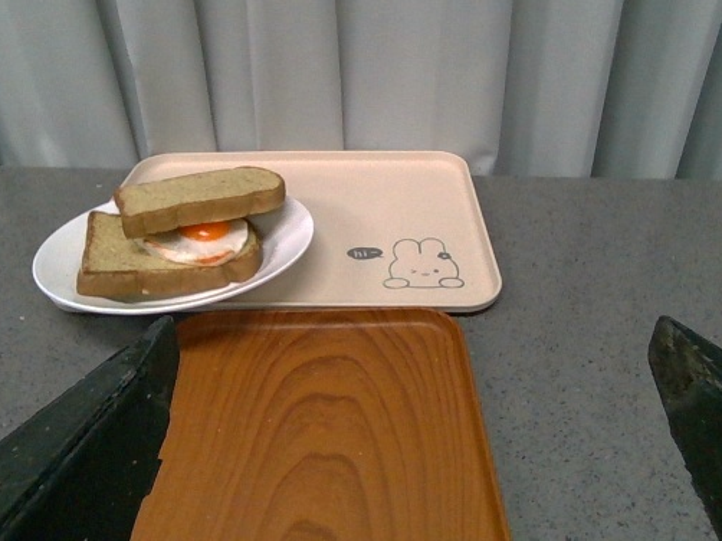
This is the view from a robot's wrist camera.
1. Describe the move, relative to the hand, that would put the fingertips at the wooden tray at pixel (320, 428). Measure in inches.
1.2 inches left, 9.4 inches down and 6.6 inches forward.
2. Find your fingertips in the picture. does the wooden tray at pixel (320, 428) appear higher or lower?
Lower.
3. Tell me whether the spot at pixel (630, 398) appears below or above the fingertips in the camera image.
Below.
